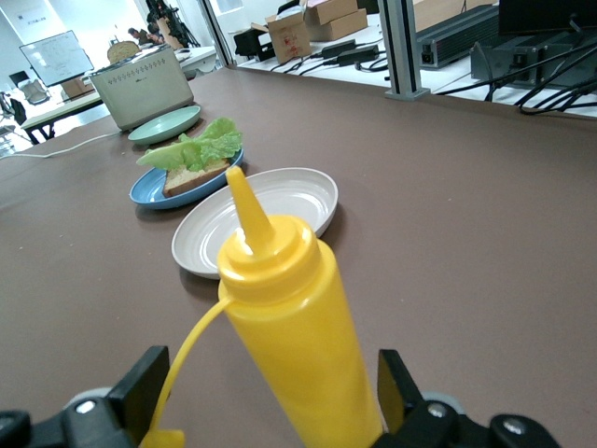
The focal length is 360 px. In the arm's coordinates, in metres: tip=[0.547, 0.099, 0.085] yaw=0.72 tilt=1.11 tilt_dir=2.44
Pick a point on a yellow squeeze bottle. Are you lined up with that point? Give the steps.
Yellow squeeze bottle: pixel (286, 310)
Going straight down, the gripper lands at: (277, 357)
Error right in the picture ≈ 0.018 m
Error up in the picture ≈ -0.010 m, ignoring height (the point only appears above the landing spot because of the viewpoint)
Picture right, in the arm's axes = (cos(yaw), sin(yaw)) = (cos(0.72), sin(0.72)) = (0.752, 0.659)
Picture up, in the arm's axes = (-sin(yaw), cos(yaw)) = (-0.659, 0.752)
Move = error right · picture right + error up · picture up = 0.018 · (0.752, 0.659) + (-0.010) · (-0.659, 0.752) = (0.020, 0.004) m
Goal = tip + move = (0.547, 0.099) + (0.020, 0.004) = (0.567, 0.103) m
Length of the move = √(0.020² + 0.004²) = 0.02040 m
Lined up (within 0.02 m)? 0.02040 ≥ 0.02, so no
